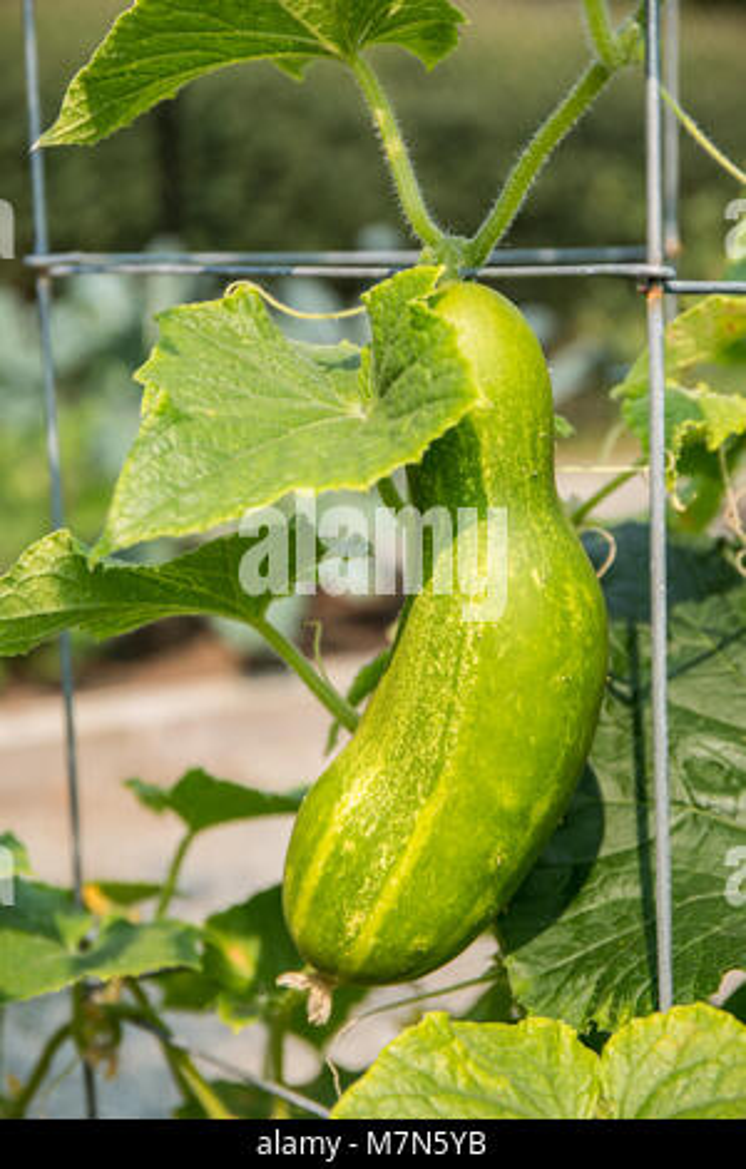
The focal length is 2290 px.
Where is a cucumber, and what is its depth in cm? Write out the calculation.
Position in the image: (458, 702)
Edges: (389, 981), (533, 334)
Apparent size = sqrt((533 - 389)^2 + (981 - 334)^2) = 663 px
Actual size: about 15.4 cm
Depth = focal length * actual size / apparent size = 2290 * 15.4 / 663 = 53.2 cm
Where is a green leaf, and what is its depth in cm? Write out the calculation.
Position in the image: (284, 409)
Edges: (120, 478), (453, 344)
Apparent size = sqrt((453 - 120)^2 + (478 - 344)^2) = 359 px
Actual size: about 7.8 cm
Depth = focal length * actual size / apparent size = 2290 * 7.8 / 359 = 49.8 cm
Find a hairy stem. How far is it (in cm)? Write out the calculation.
Position in the image: (535, 160)
Edges: (468, 262), (600, 63)
Apparent size = sqrt((600 - 468)^2 + (262 - 63)^2) = 239 px
Actual size: about 5.8 cm
Depth = focal length * actual size / apparent size = 2290 * 5.8 / 239 = 55.6 cm
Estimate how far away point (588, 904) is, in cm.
58.7
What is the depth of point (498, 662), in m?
0.525
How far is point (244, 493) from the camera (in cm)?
47.7
